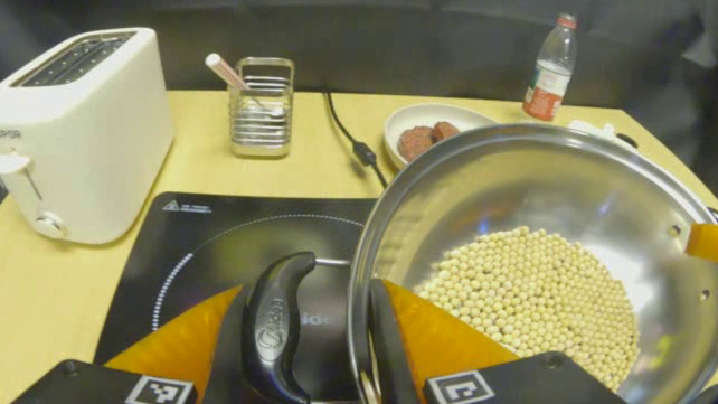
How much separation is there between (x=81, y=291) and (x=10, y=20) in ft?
1.791

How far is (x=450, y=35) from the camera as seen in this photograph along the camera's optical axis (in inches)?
21.80

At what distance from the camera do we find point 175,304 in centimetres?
21.9

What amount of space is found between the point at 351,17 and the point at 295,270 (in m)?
0.516

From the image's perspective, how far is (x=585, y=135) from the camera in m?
0.240

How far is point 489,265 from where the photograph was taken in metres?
0.235

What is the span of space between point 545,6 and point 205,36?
63.1 centimetres

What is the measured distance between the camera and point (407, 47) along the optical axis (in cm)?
56.2

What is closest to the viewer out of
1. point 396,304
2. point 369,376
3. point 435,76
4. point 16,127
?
point 369,376

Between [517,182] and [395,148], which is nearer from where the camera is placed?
[517,182]

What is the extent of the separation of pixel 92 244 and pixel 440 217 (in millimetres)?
337

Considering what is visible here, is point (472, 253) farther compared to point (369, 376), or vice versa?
point (472, 253)

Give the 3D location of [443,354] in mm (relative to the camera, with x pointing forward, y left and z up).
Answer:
(98, -27, -53)

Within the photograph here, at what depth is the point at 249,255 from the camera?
0.261 metres

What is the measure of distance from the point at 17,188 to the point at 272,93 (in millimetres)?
309

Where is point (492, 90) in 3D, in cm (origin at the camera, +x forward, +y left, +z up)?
(66.2, -28.1, 24.3)

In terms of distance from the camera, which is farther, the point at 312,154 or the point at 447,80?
the point at 447,80

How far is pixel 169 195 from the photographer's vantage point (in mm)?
294

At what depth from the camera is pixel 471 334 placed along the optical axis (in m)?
0.108

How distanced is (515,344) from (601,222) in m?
0.143

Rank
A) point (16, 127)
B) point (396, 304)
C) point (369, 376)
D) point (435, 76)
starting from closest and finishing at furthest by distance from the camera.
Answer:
point (369, 376) < point (396, 304) < point (16, 127) < point (435, 76)

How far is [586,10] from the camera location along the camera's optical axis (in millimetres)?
534

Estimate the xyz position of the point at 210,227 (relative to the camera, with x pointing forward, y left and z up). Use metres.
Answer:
(0.274, 0.119, -0.027)
